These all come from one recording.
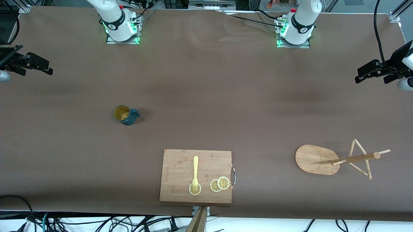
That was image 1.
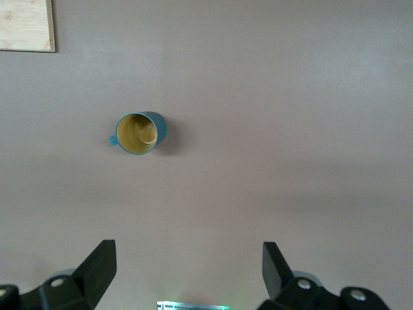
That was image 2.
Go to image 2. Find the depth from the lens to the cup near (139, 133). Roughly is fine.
57 cm

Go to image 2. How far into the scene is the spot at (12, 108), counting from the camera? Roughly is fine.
58 cm

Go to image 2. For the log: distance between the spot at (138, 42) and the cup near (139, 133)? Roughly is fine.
19 cm

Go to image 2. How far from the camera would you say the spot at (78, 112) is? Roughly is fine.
57 cm

